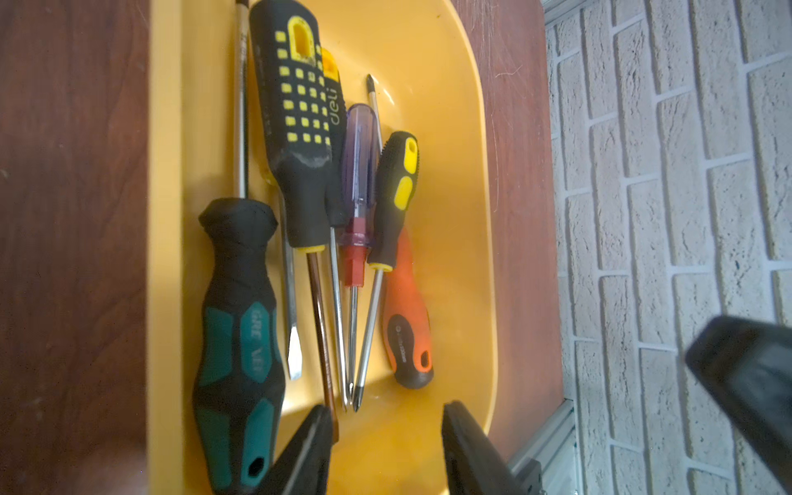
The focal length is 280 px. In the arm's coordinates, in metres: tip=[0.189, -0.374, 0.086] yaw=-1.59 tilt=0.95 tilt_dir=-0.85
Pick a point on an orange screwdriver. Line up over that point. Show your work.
Orange screwdriver: pixel (405, 315)
Spot straight below the gripper: (296, 371)
Gap right in the picture ~ 0.059 m
Gap up in the picture ~ 0.024 m
Picture right, in the arm's axes = (cos(yaw), sin(yaw)) = (cos(-1.59), sin(-1.59)) = (-0.019, -1.000)
Picture up, in the arm's axes = (-sin(yaw), cos(yaw)) = (1.000, -0.019)
Move = gap right * picture right + gap up * picture up = 0.059 * (-0.019, -1.000) + 0.024 * (1.000, -0.019) = (0.023, -0.059) m
Goal = tip + move = (0.189, -0.374) + (0.023, -0.059) = (0.212, -0.433) m
Distance to move = sqrt(0.023**2 + (-0.059)**2) = 0.063 m
Lined up already (within 0.02 m)? 0.063 >= 0.02, so no
